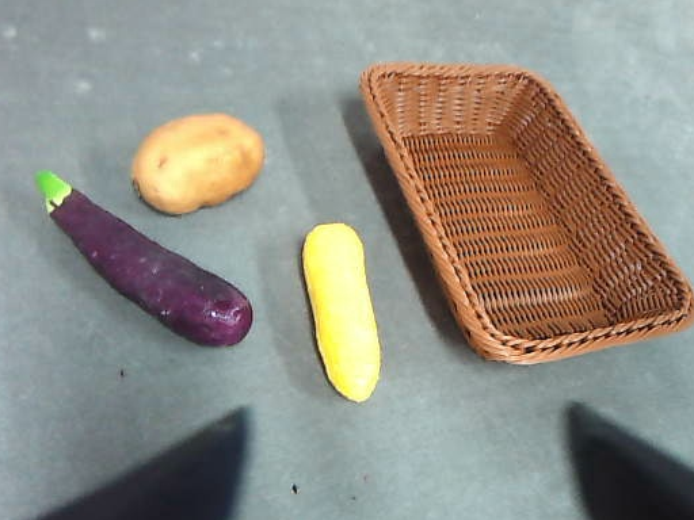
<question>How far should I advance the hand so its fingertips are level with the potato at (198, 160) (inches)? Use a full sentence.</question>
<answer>Along where the gripper points, the separation between its tips and the potato at (198, 160) is 12.1 in.</answer>
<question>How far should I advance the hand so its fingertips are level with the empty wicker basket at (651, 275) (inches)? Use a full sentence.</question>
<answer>Along where the gripper points, the separation between its tips and the empty wicker basket at (651, 275) is 13.3 in.</answer>
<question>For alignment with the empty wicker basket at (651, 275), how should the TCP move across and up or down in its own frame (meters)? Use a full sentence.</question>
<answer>Move the gripper 0.187 m to the right and 0.077 m down.</answer>
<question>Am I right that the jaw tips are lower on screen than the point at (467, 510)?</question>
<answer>No.</answer>
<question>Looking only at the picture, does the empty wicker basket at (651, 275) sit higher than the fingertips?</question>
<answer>Yes.</answer>
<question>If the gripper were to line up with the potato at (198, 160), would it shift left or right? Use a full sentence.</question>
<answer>With the gripper as reference, the potato at (198, 160) sits to the left.</answer>
